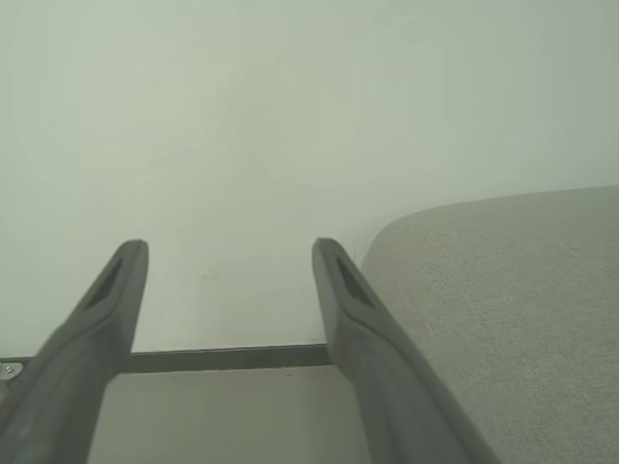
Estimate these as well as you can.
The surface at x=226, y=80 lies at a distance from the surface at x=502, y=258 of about 39.8 cm.
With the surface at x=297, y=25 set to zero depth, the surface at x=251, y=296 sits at 19.2 cm.
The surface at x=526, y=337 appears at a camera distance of 33.1 cm.
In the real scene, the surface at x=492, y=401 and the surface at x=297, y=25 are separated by 46.6 cm, point to point.
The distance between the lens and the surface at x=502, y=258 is 42.3 cm.
